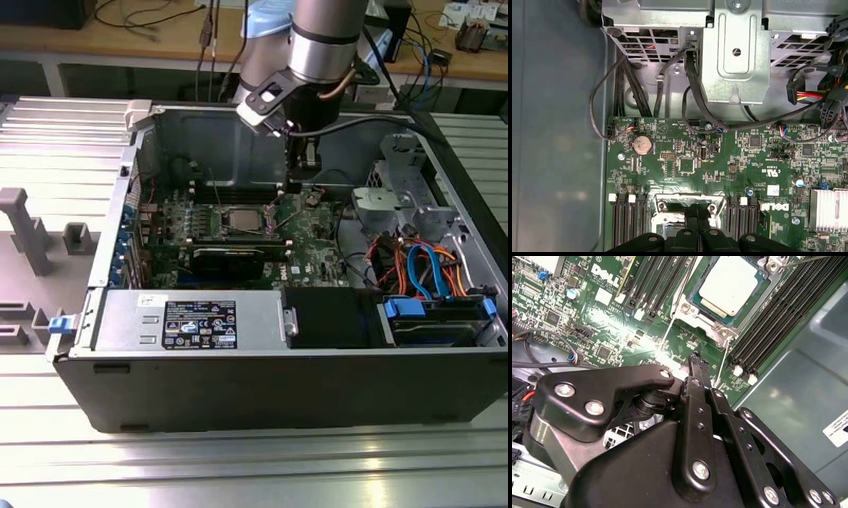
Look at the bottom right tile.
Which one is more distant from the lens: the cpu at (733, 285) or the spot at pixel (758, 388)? spot at pixel (758, 388)
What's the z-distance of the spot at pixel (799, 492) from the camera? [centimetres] 8
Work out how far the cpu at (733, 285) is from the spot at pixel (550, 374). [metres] 0.17
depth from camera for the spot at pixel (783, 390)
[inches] 8
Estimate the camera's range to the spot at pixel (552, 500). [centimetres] 21
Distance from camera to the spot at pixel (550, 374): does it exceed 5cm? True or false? True
